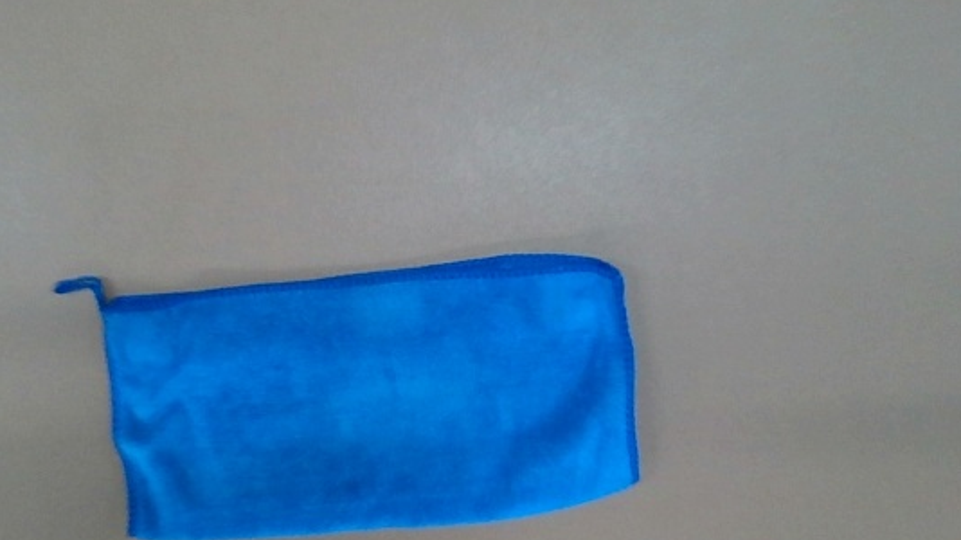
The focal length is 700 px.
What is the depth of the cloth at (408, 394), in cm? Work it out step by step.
True size ≈ 28.6 cm
Opposite edges: (113, 410), (632, 383)
Size in pixels = √((632 − 113)² + (410 − 383)²) = 520 px
Distance from the camera = focal length × true size ÷ size in pixels = 700 × 28.6 ÷ 520 = 38.5 cm
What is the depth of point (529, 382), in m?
0.38
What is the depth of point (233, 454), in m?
0.39
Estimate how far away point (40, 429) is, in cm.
39.3
